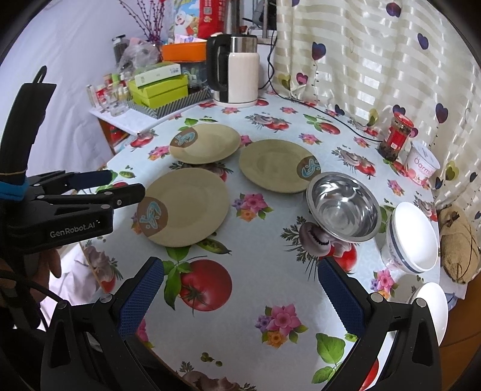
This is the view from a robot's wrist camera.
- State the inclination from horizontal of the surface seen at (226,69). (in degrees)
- 88 deg.
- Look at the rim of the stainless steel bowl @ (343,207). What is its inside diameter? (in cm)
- 11.4 cm.
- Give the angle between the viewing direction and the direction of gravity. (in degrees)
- 40 deg.
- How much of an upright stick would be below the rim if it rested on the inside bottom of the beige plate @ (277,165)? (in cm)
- 1.2 cm.
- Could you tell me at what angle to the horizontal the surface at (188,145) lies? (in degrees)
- 9 deg.
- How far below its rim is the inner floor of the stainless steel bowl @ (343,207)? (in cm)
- 3.8 cm.
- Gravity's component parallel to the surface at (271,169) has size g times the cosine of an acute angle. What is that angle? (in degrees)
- 84 deg.
